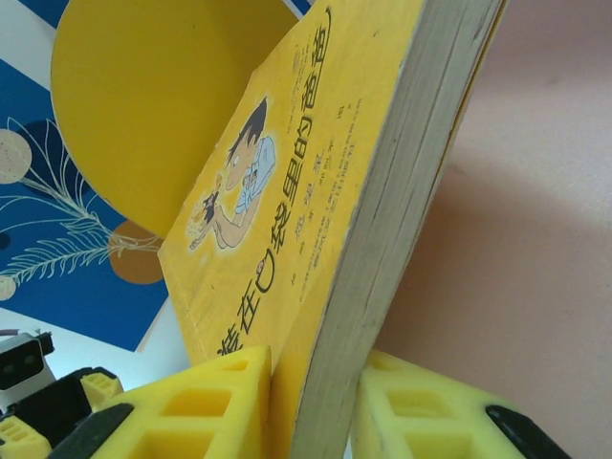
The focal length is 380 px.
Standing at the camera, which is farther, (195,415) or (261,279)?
(261,279)

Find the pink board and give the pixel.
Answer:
[535,239]

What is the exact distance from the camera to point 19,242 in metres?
0.74

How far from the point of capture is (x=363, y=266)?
0.225ft

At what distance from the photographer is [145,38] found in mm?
230

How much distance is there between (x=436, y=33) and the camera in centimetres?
6.2

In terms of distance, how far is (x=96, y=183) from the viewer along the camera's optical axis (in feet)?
0.77

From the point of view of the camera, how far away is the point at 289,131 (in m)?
0.13

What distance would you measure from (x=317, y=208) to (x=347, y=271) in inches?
0.88

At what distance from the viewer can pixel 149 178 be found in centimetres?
24.9

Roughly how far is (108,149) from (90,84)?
0.04m

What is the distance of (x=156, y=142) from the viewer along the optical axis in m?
0.25

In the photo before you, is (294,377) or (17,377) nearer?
(294,377)

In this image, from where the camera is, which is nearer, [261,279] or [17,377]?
[261,279]

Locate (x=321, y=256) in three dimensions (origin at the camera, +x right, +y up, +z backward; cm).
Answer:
(0.4, -0.6, -7.7)

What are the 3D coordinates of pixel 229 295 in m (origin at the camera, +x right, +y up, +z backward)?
(-0.027, -0.023, -0.133)

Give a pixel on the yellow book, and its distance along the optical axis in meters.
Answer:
(316, 210), 0.087 meters

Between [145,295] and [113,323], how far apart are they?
0.09 m

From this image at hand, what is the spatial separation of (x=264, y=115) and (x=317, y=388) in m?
0.14
